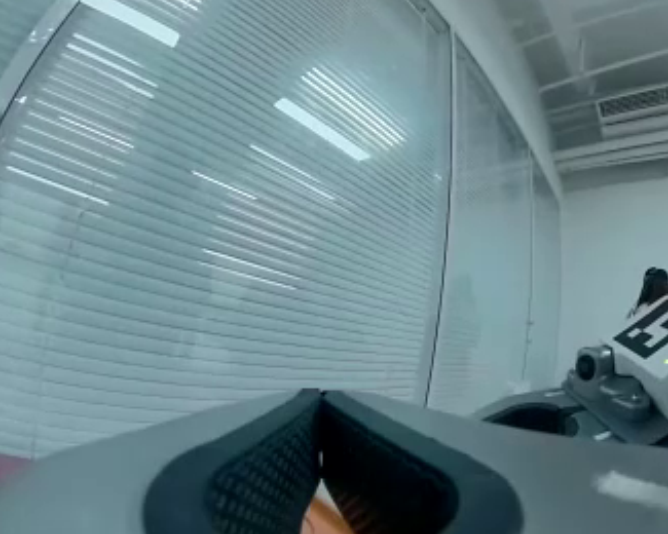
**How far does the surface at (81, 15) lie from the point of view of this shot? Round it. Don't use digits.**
twelve inches

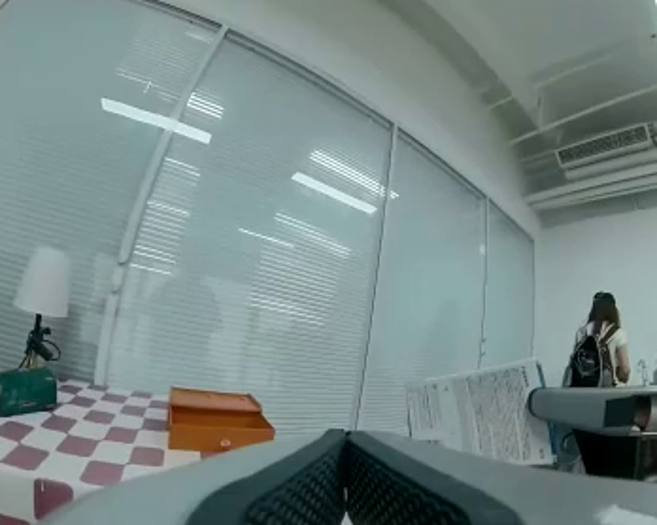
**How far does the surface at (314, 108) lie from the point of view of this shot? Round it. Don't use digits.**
fifty-five inches

